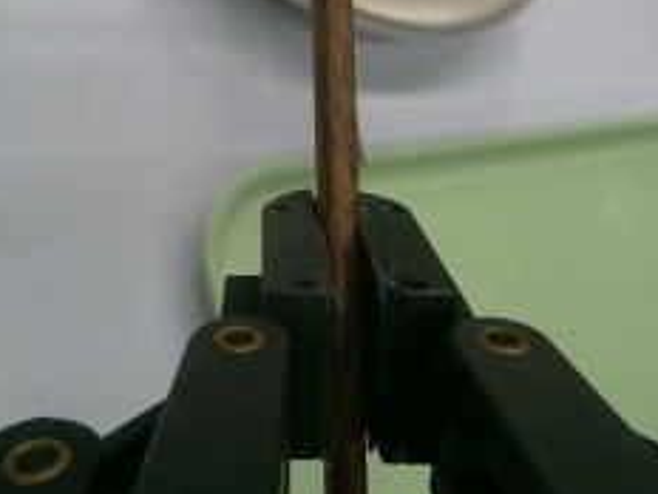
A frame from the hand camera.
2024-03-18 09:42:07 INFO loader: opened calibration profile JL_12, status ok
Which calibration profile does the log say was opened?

The log says calibration profile JL_12 was opened.

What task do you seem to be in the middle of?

Moving a thin wooden item

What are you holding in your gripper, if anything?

I'm holding a thin brown wooden stick or handle between my black jaws.

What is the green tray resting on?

The green tray is on a pale, whitish-grey surface.

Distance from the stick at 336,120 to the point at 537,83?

They're about 0.221 meters apart.

